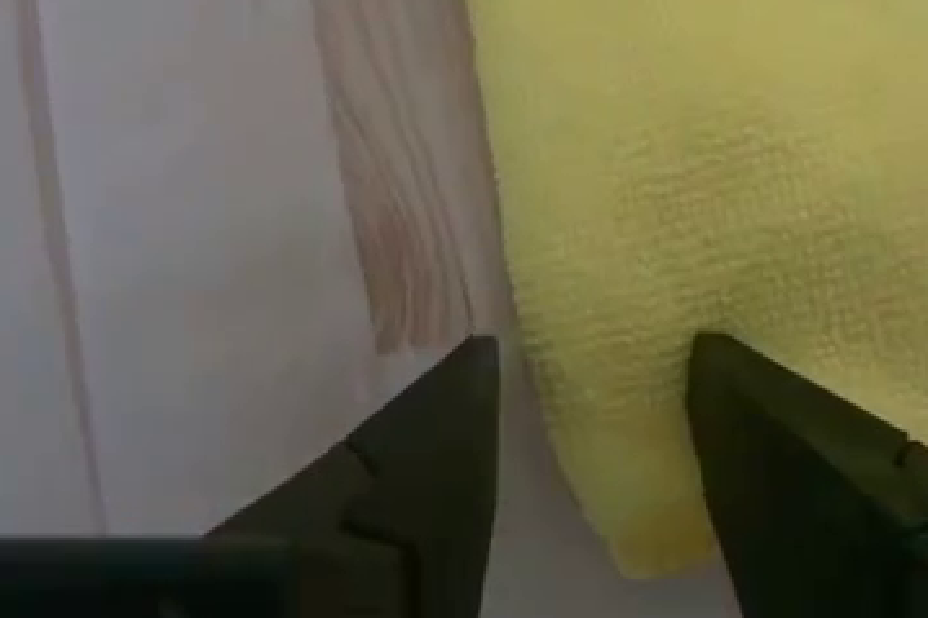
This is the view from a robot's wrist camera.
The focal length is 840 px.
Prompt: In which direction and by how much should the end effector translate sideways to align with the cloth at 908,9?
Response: 41 millimeters to the right

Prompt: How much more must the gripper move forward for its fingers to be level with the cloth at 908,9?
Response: 16 millimeters

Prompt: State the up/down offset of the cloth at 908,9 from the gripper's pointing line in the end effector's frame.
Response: 43 millimeters up

